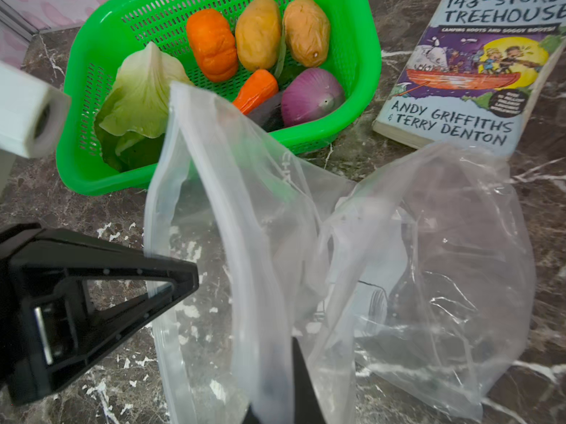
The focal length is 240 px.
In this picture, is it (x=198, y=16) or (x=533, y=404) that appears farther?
(x=198, y=16)

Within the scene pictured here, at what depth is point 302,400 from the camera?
0.209 feet

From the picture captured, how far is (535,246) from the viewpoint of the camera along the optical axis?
0.23 m

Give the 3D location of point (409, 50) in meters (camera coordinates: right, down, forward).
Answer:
(0.161, -0.193, 0.313)

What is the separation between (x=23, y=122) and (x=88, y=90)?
0.31 m

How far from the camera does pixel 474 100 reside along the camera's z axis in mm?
253

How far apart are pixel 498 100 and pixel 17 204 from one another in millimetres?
728

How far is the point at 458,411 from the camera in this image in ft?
0.73

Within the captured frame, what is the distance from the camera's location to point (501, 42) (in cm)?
25.9

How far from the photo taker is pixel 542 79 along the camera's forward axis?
0.23 m

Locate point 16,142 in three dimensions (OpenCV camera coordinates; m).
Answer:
(-0.108, -0.026, 0.098)

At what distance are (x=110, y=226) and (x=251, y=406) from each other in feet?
1.33

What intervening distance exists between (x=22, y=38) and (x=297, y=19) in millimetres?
706

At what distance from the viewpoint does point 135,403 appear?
0.30 meters

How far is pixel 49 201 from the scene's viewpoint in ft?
1.38

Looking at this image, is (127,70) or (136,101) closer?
(136,101)

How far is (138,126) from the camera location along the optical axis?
0.26m

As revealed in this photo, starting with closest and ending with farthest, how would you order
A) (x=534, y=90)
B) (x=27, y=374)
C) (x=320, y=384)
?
(x=27, y=374) → (x=320, y=384) → (x=534, y=90)

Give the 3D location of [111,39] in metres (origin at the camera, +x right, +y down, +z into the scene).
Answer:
(-0.251, -0.236, 0.357)

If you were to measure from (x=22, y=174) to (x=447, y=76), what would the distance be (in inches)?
27.43

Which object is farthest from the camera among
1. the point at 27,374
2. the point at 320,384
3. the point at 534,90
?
the point at 534,90

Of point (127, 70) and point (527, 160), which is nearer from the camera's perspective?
point (527, 160)

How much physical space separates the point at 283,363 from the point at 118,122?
0.967ft
